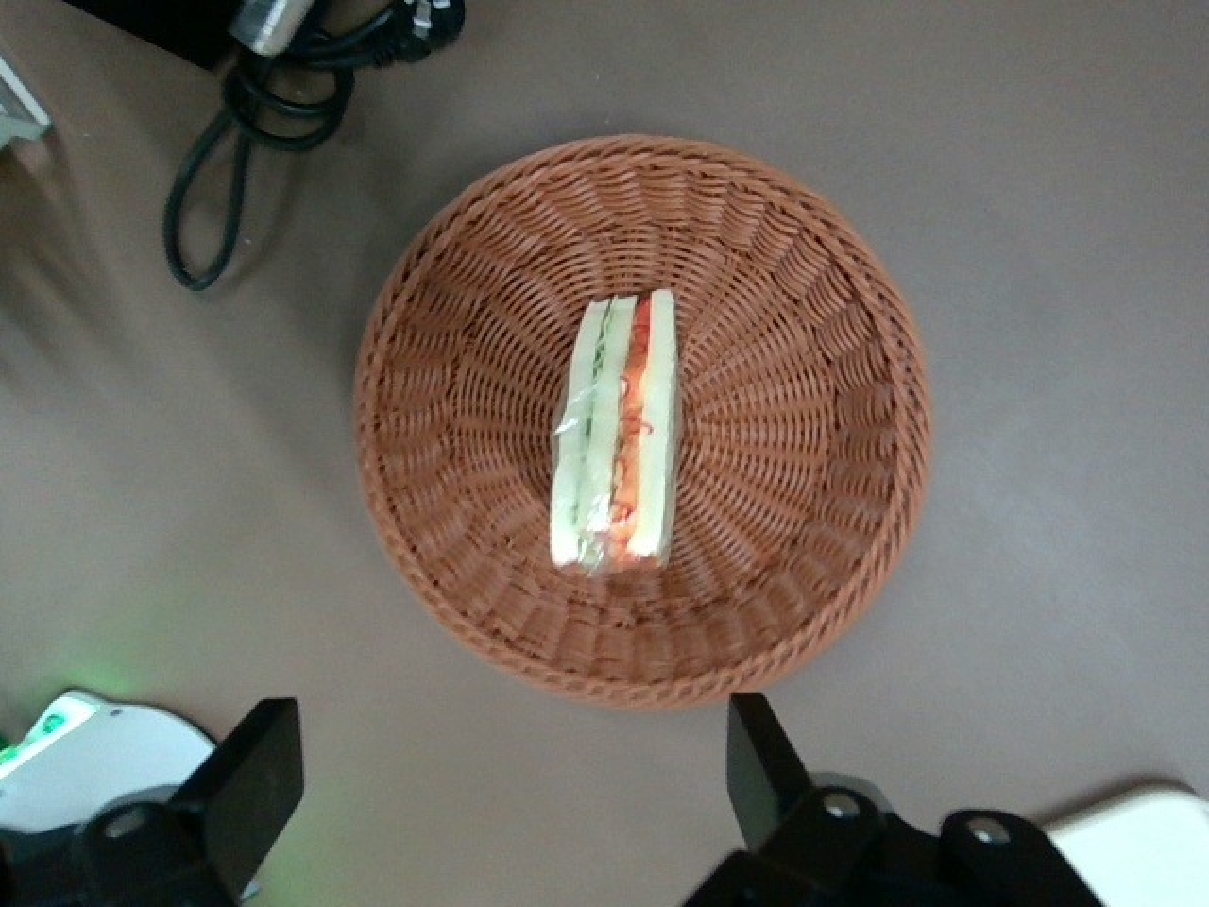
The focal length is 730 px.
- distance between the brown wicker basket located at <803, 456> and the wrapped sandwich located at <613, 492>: 135 mm
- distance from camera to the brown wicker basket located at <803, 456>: 400 mm
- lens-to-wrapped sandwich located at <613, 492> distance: 316 mm
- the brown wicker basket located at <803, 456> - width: 288 mm
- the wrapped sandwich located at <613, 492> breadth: 55 mm
